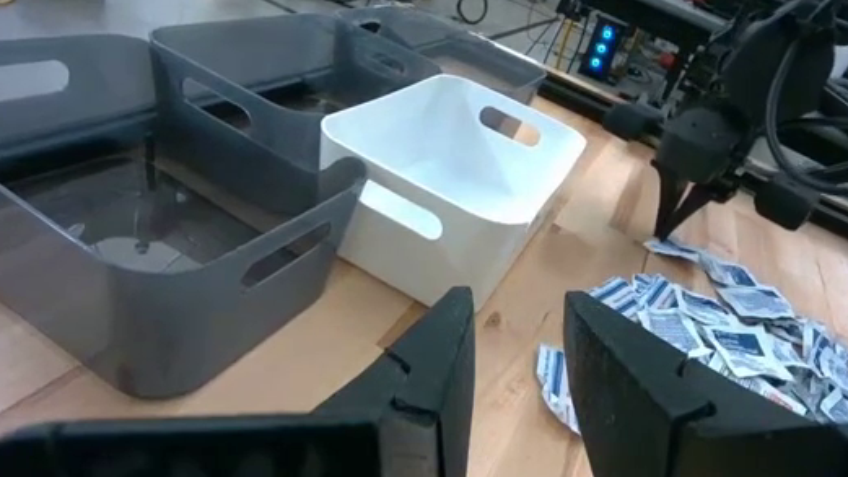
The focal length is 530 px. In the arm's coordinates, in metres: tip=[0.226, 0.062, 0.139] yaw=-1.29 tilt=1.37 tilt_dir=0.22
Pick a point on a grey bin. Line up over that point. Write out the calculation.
Grey bin: pixel (148, 233)
Where the gripper would land: below the image
Offset right in the image ≈ -0.180 m
Offset up in the image ≈ 0.201 m
Image right, in the arm's axes = (cos(yaw), sin(yaw)) = (cos(-1.29), sin(-1.29)) = (0.277, -0.961)
Image up, in the arm's axes = (-sin(yaw), cos(yaw)) = (0.961, 0.277)
Move = offset right * image right + offset up * image up = -0.180 * (0.277, -0.961) + 0.201 * (0.961, 0.277) = (0.143, 0.229) m
New position = tip + move = (0.226, 0.062) + (0.143, 0.229) = (0.369, 0.291) m
Distance to move = sqrt(0.143^2 + 0.229^2) = 0.270 m
Already lined up (within 0.02 m)? 0.270 >= 0.02, so no
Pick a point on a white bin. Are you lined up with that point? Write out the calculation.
White bin: pixel (463, 184)
Where the gripper would land: below the image
Offset right in the image ≈ 0.023 m
Offset up in the image ≈ 0.337 m
Image right, in the arm's axes = (cos(yaw), sin(yaw)) = (cos(-1.29), sin(-1.29)) = (0.277, -0.961)
Image up, in the arm's axes = (-sin(yaw), cos(yaw)) = (0.961, 0.277)
Move = offset right * image right + offset up * image up = 0.023 * (0.277, -0.961) + 0.337 * (0.961, 0.277) = (0.330, 0.071) m
New position = tip + move = (0.226, 0.062) + (0.330, 0.071) = (0.556, 0.133) m
Distance to move = sqrt(0.330^2 + 0.071^2) = 0.338 m
Lined up (within 0.02 m)? 0.338 >= 0.02, so no
